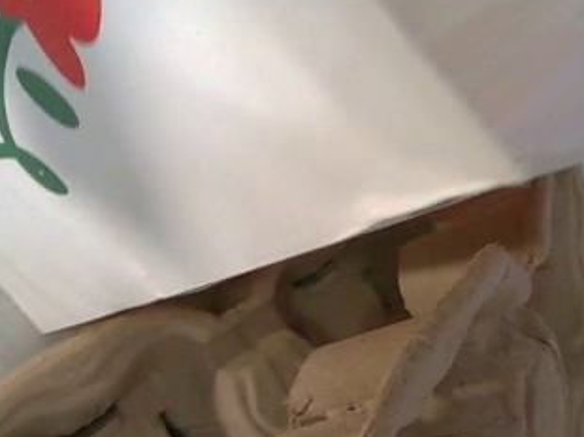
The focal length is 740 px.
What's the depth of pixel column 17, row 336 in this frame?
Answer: 29.5 cm
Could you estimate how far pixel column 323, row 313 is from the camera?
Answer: 29.2 cm
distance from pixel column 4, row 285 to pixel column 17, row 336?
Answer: 2.9 cm
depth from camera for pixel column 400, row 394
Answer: 9.9 cm
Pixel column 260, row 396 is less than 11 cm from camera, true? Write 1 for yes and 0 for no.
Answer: 0
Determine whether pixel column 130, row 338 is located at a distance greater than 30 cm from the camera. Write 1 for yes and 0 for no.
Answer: 0
